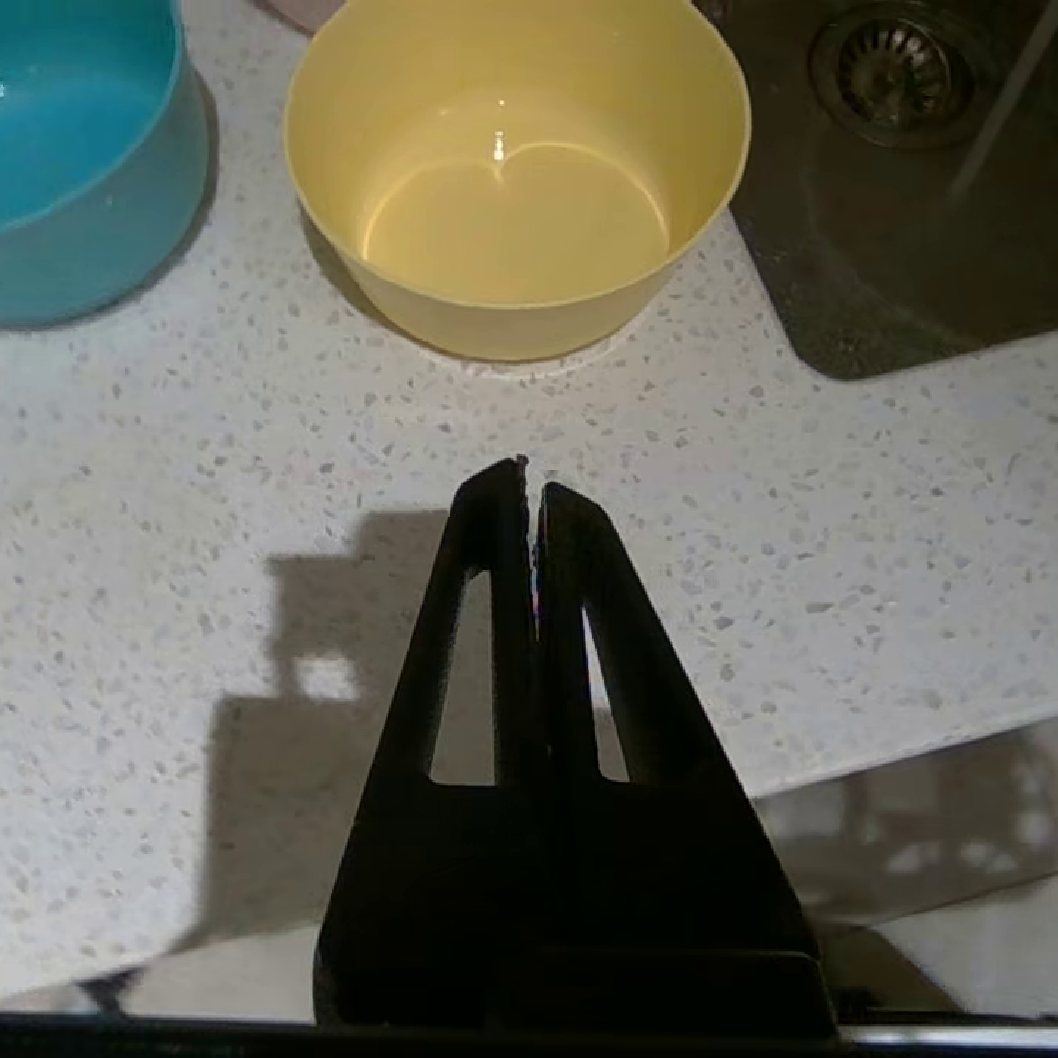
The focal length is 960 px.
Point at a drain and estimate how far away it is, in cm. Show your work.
Position in the image: (892, 56)
Endpoints: (811, 75), (979, 75)
Apparent span = 979 - 811 = 168 px
True span ≈ 5.5 cm
Distance = focal length × true span / apparent span = 960 × 5.5 / 168 = 31.4 cm
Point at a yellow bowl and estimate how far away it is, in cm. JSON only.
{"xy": [520, 130], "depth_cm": 31.0}
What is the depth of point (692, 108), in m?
0.271
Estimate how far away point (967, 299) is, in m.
0.285
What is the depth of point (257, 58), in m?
0.332
